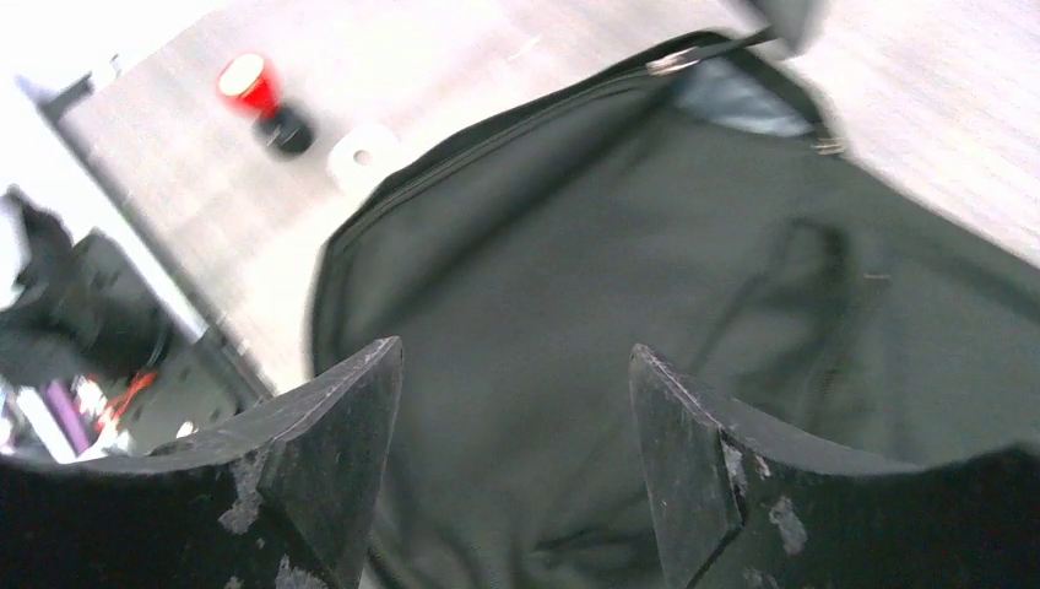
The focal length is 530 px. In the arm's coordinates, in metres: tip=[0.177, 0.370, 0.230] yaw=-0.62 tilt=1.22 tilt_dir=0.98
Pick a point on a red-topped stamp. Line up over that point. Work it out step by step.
Red-topped stamp: pixel (252, 86)
Going straight down, the gripper lands at: (536, 413)
Gap right in the picture ≈ -0.194 m
Gap up in the picture ≈ 0.222 m
Picture right, in the arm's axes = (cos(yaw), sin(yaw)) = (cos(-0.62), sin(-0.62)) = (0.814, -0.581)
Picture up, in the arm's axes = (-sin(yaw), cos(yaw)) = (0.581, 0.814)
Move = gap right × picture right + gap up × picture up = -0.194 × (0.814, -0.581) + 0.222 × (0.581, 0.814) = (-0.029, 0.293) m
New position = tip + move = (0.177, 0.370) + (-0.029, 0.293) = (0.148, 0.663) m
Distance to move = √((-0.029)² + 0.293²) = 0.294 m
Lined up before moving (within 0.02 m)? 0.294 ≥ 0.02, so no
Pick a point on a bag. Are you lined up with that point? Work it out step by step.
Bag: pixel (589, 271)
Going straight down, the gripper lands at: (536, 413)
Gap right in the picture ≈ 0.031 m
Gap up in the picture ≈ 0.080 m
Picture right, in the arm's axes = (cos(yaw), sin(yaw)) = (cos(-0.62), sin(-0.62)) = (0.814, -0.581)
Picture up, in the arm's axes = (-sin(yaw), cos(yaw)) = (0.581, 0.814)
Move = gap right × picture right + gap up × picture up = 0.031 × (0.814, -0.581) + 0.080 × (0.581, 0.814) = (0.072, 0.047) m
New position = tip + move = (0.177, 0.370) + (0.072, 0.047) = (0.249, 0.417) m
Distance to move = √(0.072² + 0.047²) = 0.086 m
Lined up (within 0.02 m)? 0.086 ≥ 0.02, so no
